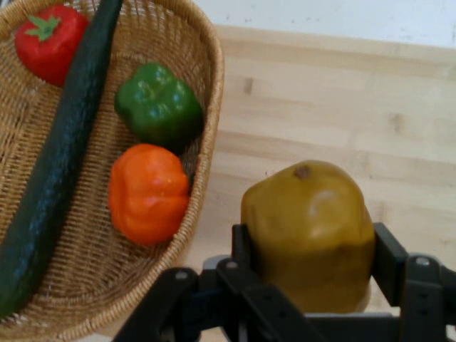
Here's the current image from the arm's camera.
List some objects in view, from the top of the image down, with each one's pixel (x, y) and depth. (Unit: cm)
- red tomato: [47, 43], 41.1 cm
- green bell pepper: [158, 107], 35.8 cm
- orange bell pepper: [149, 185], 32.8 cm
- green cucumber: [27, 248], 34.8 cm
- wicker basket: [95, 276], 37.8 cm

